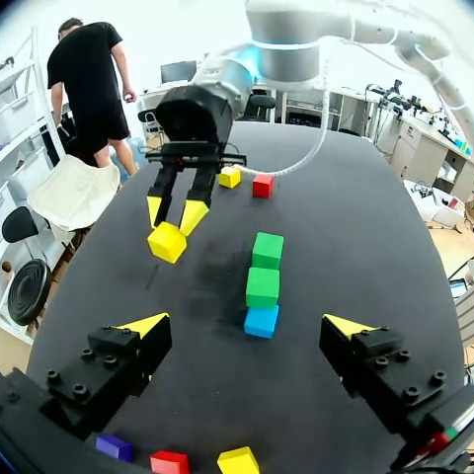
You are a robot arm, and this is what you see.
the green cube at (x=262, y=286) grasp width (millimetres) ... 31
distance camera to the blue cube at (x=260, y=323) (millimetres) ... 197
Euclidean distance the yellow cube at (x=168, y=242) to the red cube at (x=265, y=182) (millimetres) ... 209
